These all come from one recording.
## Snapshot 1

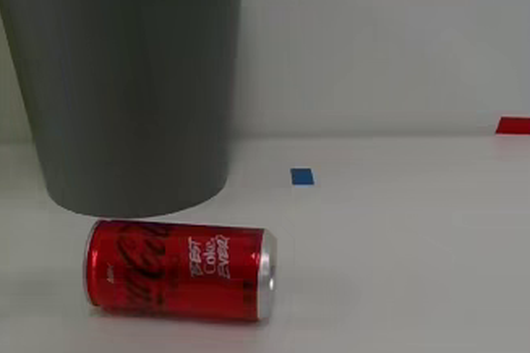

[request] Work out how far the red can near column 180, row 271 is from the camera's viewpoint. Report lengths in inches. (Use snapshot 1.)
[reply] 13.8 inches
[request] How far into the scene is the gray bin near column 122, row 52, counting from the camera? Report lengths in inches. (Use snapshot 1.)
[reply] 17.2 inches
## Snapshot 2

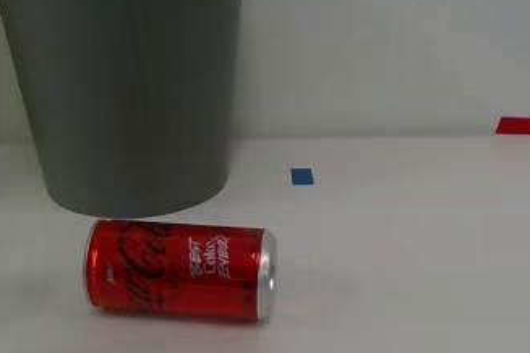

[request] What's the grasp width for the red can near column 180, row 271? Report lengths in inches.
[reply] 2.1 inches
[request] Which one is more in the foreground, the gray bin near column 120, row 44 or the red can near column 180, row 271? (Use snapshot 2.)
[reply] the red can
